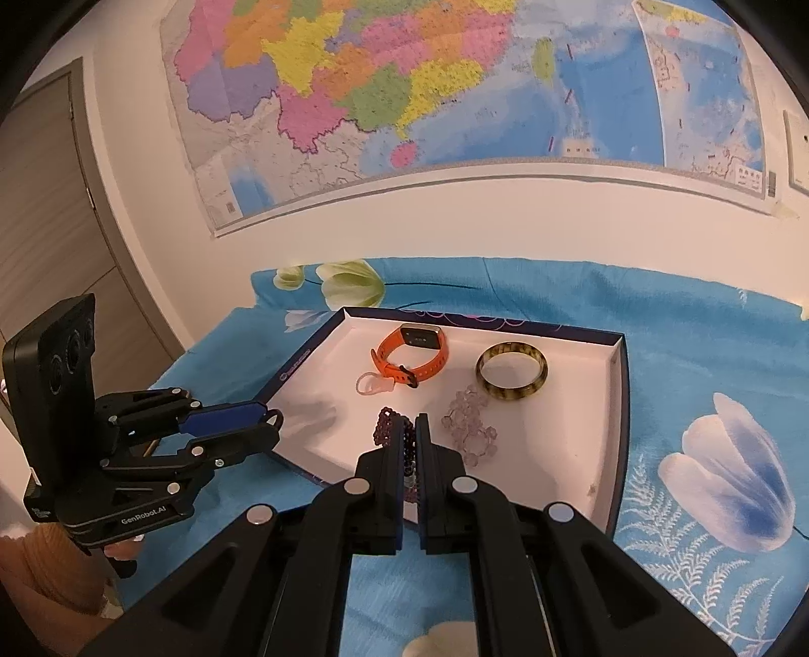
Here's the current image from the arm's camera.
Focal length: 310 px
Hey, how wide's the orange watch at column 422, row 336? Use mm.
I'd say 68 mm.
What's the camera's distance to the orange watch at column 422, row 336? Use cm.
Depth: 29.5 cm.
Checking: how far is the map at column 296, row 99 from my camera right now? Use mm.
About 290 mm.
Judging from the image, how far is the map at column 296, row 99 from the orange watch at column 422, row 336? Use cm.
They're about 35.6 cm apart.
